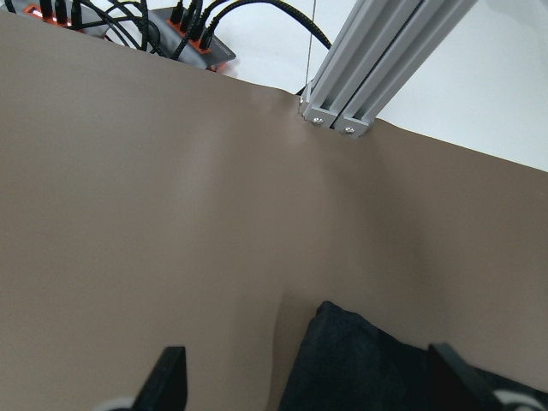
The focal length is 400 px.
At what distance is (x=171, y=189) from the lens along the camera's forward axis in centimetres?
32.4

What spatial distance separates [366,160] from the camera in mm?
393

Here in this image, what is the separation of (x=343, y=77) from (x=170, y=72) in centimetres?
15.9

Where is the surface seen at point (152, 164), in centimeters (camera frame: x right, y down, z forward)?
(-10.0, -3.5, 32.9)

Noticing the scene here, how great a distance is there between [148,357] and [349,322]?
152mm

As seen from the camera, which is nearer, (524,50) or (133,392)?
(133,392)

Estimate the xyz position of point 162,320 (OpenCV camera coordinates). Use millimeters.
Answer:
(-78, 78, 276)

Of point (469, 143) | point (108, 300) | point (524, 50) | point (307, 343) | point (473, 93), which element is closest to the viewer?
point (108, 300)

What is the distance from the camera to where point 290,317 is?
305 mm

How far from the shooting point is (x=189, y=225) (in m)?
0.314

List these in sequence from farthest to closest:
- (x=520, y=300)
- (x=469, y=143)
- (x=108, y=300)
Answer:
(x=469, y=143) → (x=520, y=300) → (x=108, y=300)

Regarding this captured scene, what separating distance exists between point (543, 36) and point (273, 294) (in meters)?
0.775

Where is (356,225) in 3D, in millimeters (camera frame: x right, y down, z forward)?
(74, 16, 359)

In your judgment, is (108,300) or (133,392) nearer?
(133,392)

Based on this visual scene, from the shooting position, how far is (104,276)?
0.914ft

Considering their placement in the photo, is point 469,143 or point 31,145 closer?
point 31,145

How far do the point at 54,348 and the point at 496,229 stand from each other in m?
0.399

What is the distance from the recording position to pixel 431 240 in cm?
37.6

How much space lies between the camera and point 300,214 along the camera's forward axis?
0.348 meters

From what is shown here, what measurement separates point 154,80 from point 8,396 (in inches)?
10.50

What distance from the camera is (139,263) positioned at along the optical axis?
11.42 inches

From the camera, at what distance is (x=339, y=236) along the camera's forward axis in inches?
13.77

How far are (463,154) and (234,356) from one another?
1.041 ft
